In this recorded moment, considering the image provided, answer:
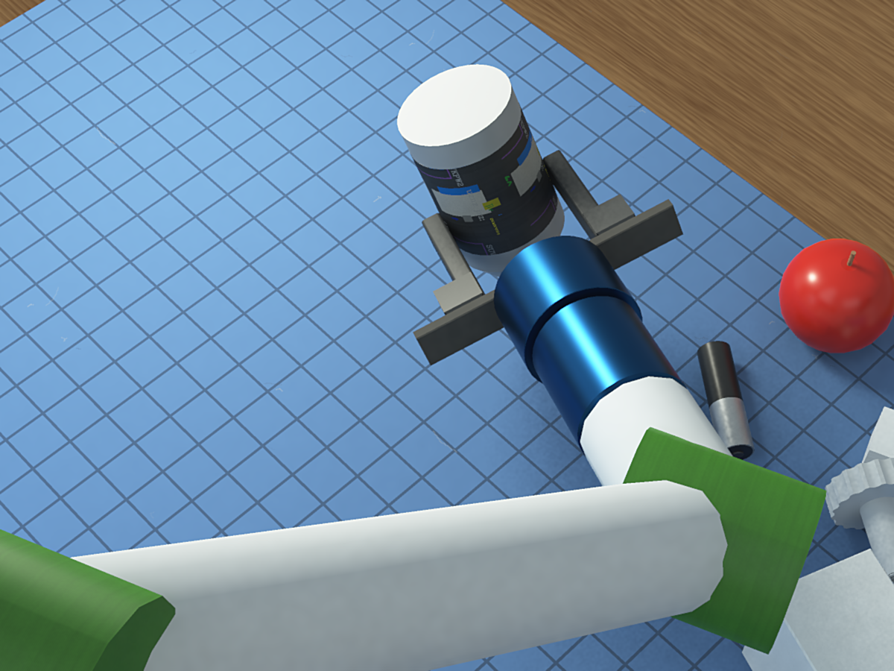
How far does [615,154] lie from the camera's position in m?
0.979

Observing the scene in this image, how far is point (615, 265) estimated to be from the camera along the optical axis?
77.2cm

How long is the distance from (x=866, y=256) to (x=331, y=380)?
292 mm

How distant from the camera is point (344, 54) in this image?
1.021 m

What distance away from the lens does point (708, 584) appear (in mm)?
604

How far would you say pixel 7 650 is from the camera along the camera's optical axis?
40.0 cm

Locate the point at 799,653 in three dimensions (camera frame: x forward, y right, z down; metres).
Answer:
(0.733, 0.157, 0.142)

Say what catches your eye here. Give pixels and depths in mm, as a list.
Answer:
- battery (725,398): 863 mm

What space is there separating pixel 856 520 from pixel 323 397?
0.284 m

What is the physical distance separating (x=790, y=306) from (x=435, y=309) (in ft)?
0.633

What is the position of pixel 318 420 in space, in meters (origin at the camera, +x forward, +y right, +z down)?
(0.872, -0.068, 0.045)

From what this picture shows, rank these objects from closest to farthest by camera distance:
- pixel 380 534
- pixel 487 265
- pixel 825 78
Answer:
1. pixel 380 534
2. pixel 487 265
3. pixel 825 78

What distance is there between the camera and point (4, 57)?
3.330 ft

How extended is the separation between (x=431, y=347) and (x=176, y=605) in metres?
0.335

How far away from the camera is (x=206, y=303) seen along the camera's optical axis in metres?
0.913

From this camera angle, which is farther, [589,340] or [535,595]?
[589,340]

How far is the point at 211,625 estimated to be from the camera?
0.450 metres

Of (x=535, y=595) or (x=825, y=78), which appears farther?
(x=825, y=78)
